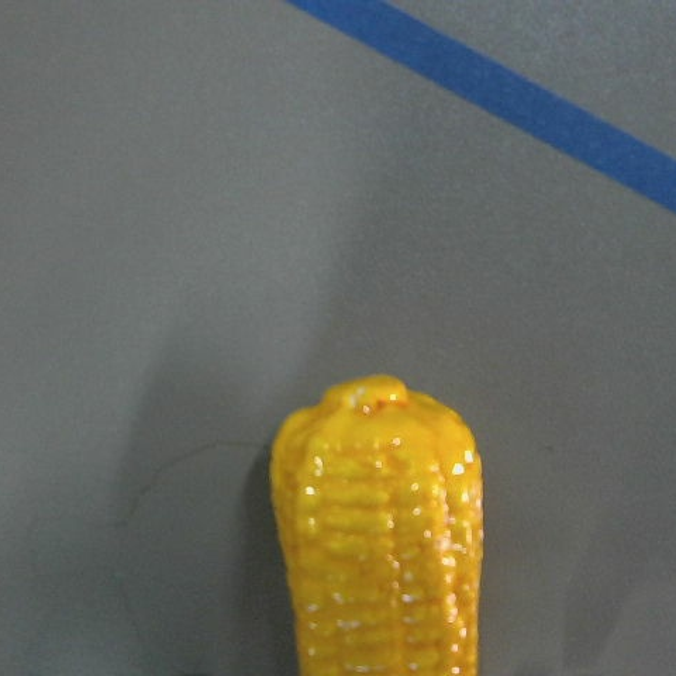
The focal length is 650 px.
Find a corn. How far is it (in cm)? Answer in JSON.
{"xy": [376, 465], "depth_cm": 11.3}
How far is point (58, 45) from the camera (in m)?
0.147
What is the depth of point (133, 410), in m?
0.155
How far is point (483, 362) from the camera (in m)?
0.151
